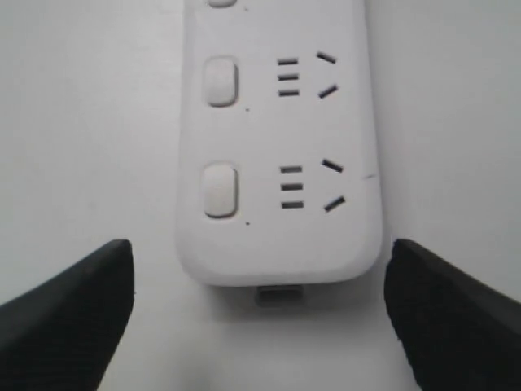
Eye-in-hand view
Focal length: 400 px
Measured from the fingertips, the power strip @ [279, 204] is 1.1 inches away.
